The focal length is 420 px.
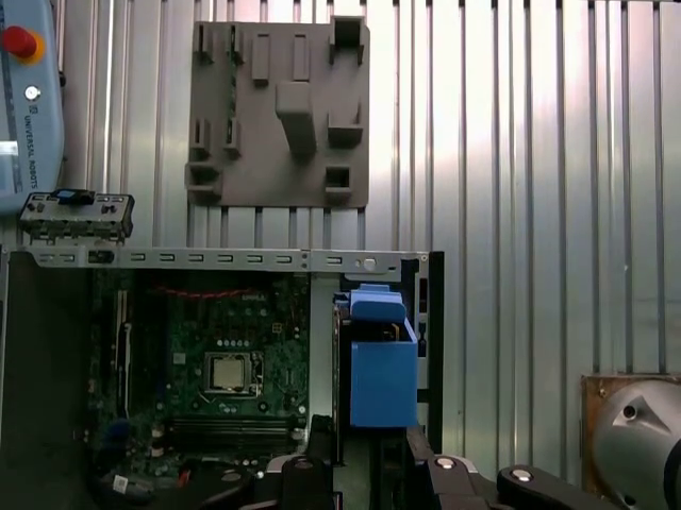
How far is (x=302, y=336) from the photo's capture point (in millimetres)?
467

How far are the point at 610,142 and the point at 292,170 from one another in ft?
1.256

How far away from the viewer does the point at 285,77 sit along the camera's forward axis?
1.584ft

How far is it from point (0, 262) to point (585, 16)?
661 mm

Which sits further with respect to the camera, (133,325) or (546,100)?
(546,100)

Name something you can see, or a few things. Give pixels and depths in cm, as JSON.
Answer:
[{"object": "disk", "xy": [378, 361], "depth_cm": 12.2}, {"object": "motherboard", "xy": [229, 361], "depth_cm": 46.1}]

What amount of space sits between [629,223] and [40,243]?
2.041 feet

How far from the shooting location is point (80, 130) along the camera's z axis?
0.488 m

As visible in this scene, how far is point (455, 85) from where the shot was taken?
1.641 ft

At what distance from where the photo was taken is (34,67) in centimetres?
44.7

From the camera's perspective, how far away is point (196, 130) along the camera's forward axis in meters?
0.465

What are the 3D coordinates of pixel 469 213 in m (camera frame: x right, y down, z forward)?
(0.152, -0.056, 0.494)

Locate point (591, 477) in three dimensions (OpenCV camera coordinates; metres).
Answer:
(0.287, 0.250, 0.478)

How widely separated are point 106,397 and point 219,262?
0.269 meters

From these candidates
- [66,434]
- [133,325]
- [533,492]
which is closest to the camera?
[533,492]

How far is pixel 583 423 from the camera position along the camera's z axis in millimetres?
484

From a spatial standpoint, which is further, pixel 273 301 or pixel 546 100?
pixel 546 100

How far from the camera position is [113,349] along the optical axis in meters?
0.455
